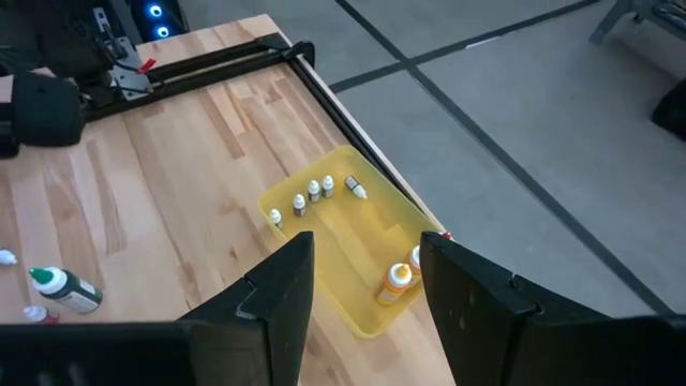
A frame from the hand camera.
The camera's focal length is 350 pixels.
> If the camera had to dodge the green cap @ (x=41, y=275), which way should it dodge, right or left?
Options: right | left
right
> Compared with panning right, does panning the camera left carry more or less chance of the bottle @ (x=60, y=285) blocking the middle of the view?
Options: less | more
more
